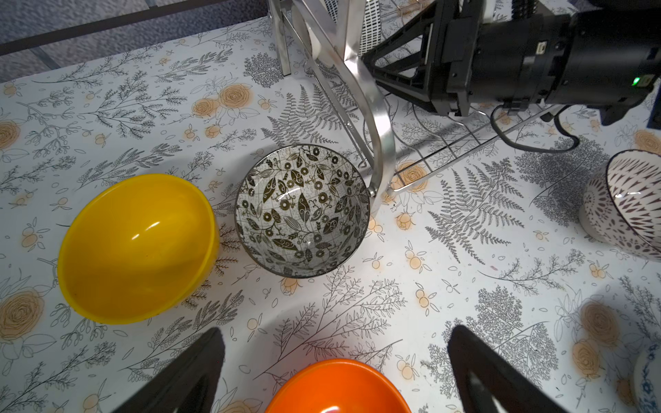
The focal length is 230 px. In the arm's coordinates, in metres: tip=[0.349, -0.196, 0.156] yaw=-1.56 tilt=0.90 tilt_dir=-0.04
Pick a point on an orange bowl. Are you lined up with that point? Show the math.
Orange bowl: pixel (336, 386)
Spot straight below the gripper: (323, 326)
Offset right in the image ≈ 0.010 m
Offset up in the image ≈ -0.040 m
Image right, in the arm's axes = (cos(yaw), sin(yaw)) = (cos(-1.56), sin(-1.56)) = (0.011, -1.000)
Image up, in the arm's axes = (-sin(yaw), cos(yaw)) = (1.000, 0.011)
Move = offset right * image right + offset up * image up = 0.010 * (0.011, -1.000) + (-0.040) * (1.000, 0.011) = (-0.040, -0.010) m
Goal = tip + move = (0.349, -0.196) + (-0.040, -0.010) = (0.309, -0.206) m
Length of the move = sqrt((-0.040)^2 + (-0.010)^2) = 0.041 m
Lined up (within 0.02 m)? 0.041 >= 0.02, so no
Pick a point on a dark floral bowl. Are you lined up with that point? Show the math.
Dark floral bowl: pixel (301, 217)
Spot straight below the gripper: (323, 326)
Offset right in the image ≈ -0.026 m
Offset up in the image ≈ 0.099 m
Image right, in the arm's axes = (cos(yaw), sin(yaw)) = (cos(-1.56), sin(-1.56)) = (0.011, -1.000)
Image up, in the arm's axes = (-sin(yaw), cos(yaw)) = (1.000, 0.011)
Move = offset right * image right + offset up * image up = -0.026 * (0.011, -1.000) + 0.099 * (1.000, 0.011) = (0.099, 0.027) m
Goal = tip + move = (0.349, -0.196) + (0.099, 0.027) = (0.448, -0.169) m
Length of the move = sqrt(0.099^2 + 0.027^2) = 0.103 m
Lined up (within 0.02 m)? 0.103 >= 0.02, so no
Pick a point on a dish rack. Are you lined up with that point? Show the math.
Dish rack: pixel (469, 135)
Spot straight below the gripper: (323, 326)
Offset right in the image ≈ 0.195 m
Offset up in the image ≈ 0.221 m
Image right, in the arm's axes = (cos(yaw), sin(yaw)) = (cos(-1.56), sin(-1.56)) = (0.011, -1.000)
Image up, in the arm's axes = (-sin(yaw), cos(yaw)) = (1.000, 0.011)
Move = offset right * image right + offset up * image up = 0.195 * (0.011, -1.000) + 0.221 * (1.000, 0.011) = (0.223, -0.193) m
Goal = tip + move = (0.349, -0.196) + (0.223, -0.193) = (0.572, -0.389) m
Length of the move = sqrt(0.223^2 + (-0.193)^2) = 0.295 m
Lined up (within 0.02 m)? 0.295 >= 0.02, so no
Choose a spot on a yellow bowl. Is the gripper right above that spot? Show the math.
Yellow bowl: pixel (141, 243)
Spot straight below the gripper: (323, 326)
Offset right in the image ≈ -0.174 m
Offset up in the image ≈ 0.067 m
Image right, in the arm's axes = (cos(yaw), sin(yaw)) = (cos(-1.56), sin(-1.56)) = (0.011, -1.000)
Image up, in the arm's axes = (-sin(yaw), cos(yaw)) = (1.000, 0.011)
Move = offset right * image right + offset up * image up = -0.174 * (0.011, -1.000) + 0.067 * (1.000, 0.011) = (0.065, 0.175) m
Goal = tip + move = (0.349, -0.196) + (0.065, 0.175) = (0.414, -0.021) m
Length of the move = sqrt(0.065^2 + 0.175^2) = 0.187 m
Lined up (within 0.02 m)? 0.187 >= 0.02, so no
